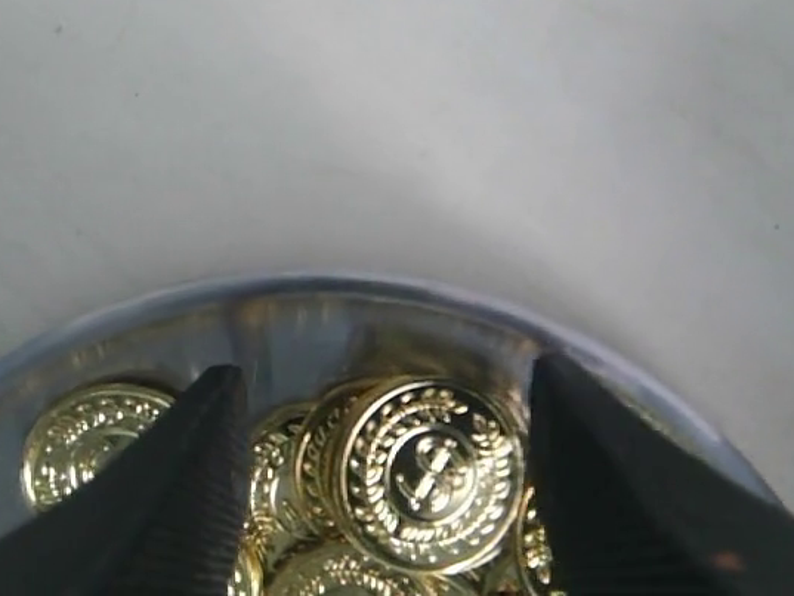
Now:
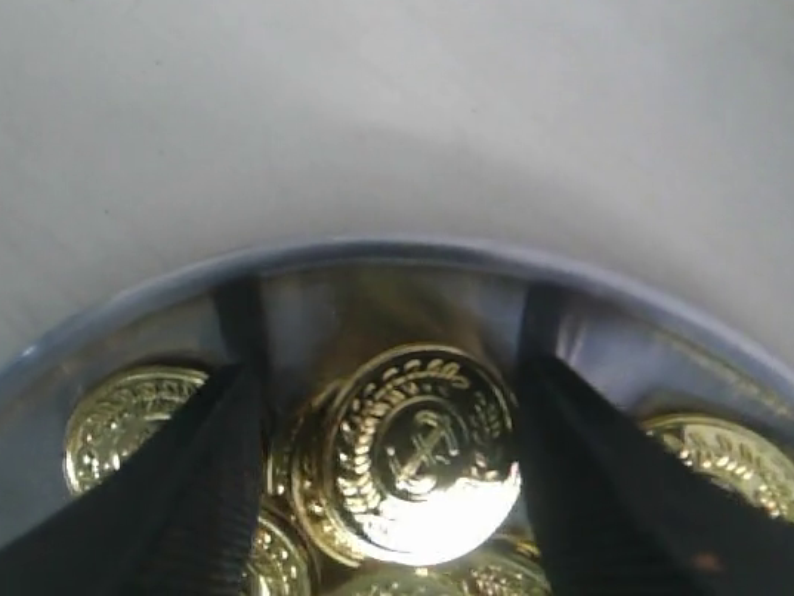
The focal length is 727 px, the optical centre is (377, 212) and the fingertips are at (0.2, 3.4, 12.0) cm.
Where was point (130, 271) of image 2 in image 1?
[100, 291]
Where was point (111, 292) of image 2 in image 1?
[82, 310]
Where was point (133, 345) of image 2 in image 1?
[99, 360]
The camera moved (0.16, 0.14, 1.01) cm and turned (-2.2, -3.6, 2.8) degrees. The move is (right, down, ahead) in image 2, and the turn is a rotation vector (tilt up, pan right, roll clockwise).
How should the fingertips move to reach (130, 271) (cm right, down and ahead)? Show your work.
Match in image 1: (100, 291)
Lens distortion: small
Corrected for the turn = (100, 291) rotated by (2.2, 3.6, -2.8) degrees = (155, 273)
Shift in x = 155 - 130 = 25 px
Pixels from centre = 155 - 377 = -222 px
Depth = (focal length · move right - pixels from centre · move ahead) / shift = (727 · 0.16 - (-222) · 1.01) / 25 = (116.32 - (-224.22)) / 25 = 340.54 / 25 = 13.6 cm
Right of the camera = (x - centre x) · depth / focal length = (130 - 377) · 13.6 / 727 = -4.6 cm
Down from the camera = (y - centre y) · depth / focal length = (271 - 212) · 13.6 / 727 = 1.1 cm
From the fingertips = (right, down, depth) - fingertips = (-4.6, 1.1, 13.6) - (0.2, 3.4, 12.0) = (-4.8, -2.3, 1.6) cm
Between the fingers? no
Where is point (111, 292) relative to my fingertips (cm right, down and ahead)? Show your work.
Match in image 1: (82, 310)
Lens distortion: small
Corrected for the turn = (82, 310) rotated by (2.2, 3.6, -2.8) degrees = (139, 293)
Shift in x = 139 - 111 = 28 px
Pixels from centre = 139 - 377 = -238 px
Depth = (focal length · move right - pixels from centre · move ahead) / shift = (727 · 0.16 - (-238) · 1.01) / 28 = (116.32 - (-240.38)) / 28 = 356.7 / 28 = 12.7 cm
Right of the camera = (x - centre x) · depth / focal length = (111 - 377) · 12.7 / 727 = -4.6 cm
Down from the camera = (y - centre y) · depth / focal length = (292 - 212) · 12.7 / 727 = 1.4 cm
From the fingertips = (right, down, depth) - fingertips = (-4.6, 1.4, 12.7) - (0.2, 3.4, 12.0) = (-4.8, -2.0, 0.7) cm
Between the fingers? maybe
